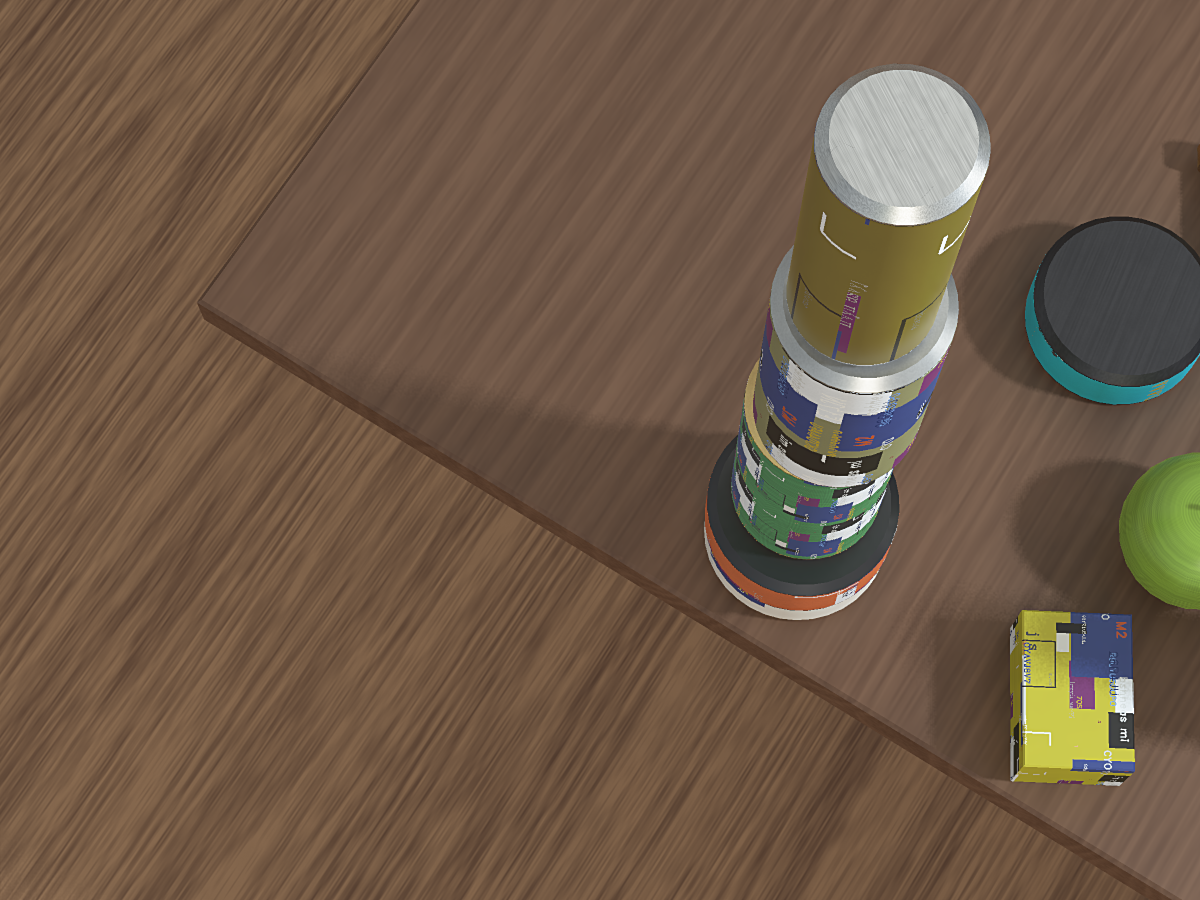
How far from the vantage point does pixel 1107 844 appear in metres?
1.149

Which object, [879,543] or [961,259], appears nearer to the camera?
[879,543]

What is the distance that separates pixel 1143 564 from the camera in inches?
45.02

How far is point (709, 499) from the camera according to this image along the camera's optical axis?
3.703 ft

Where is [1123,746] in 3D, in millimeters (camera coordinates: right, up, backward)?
(230, -130, -1125)

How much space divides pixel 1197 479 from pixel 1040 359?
0.110m

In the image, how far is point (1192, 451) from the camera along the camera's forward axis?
120.5cm

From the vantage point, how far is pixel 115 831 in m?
1.839

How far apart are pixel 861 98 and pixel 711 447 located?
450 mm

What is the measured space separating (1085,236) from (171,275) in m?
0.950

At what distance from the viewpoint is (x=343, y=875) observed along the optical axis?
1.829 metres

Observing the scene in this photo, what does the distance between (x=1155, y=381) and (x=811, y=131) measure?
210 mm

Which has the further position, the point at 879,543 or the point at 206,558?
the point at 206,558

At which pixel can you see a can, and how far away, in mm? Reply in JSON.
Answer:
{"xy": [1116, 310], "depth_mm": 1189}

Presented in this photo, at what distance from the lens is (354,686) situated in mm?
1871

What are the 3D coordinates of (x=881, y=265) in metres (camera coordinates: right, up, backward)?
(0.087, 0.057, -0.792)

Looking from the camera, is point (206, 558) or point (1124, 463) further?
point (206, 558)

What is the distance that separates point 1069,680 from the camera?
1.134 metres
